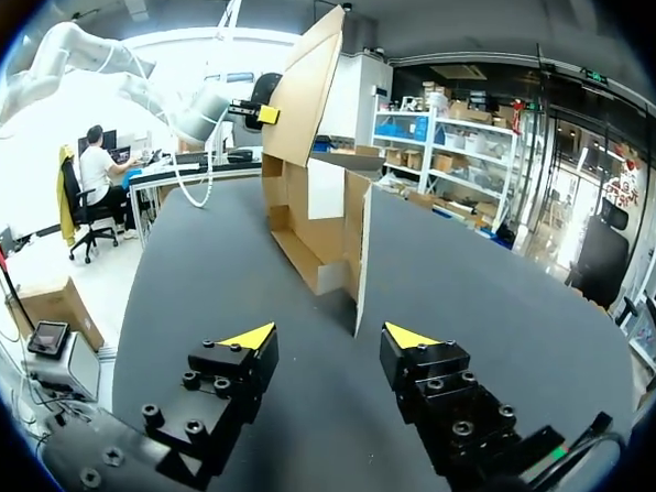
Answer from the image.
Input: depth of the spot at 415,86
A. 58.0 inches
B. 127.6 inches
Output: B
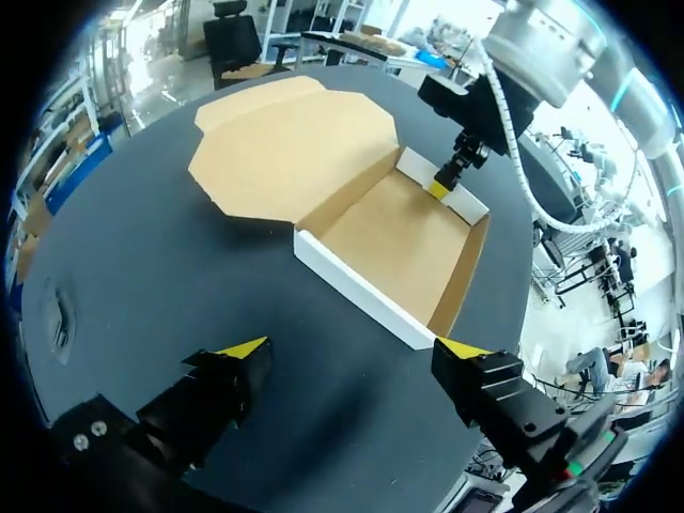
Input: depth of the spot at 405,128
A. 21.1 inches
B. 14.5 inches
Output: B
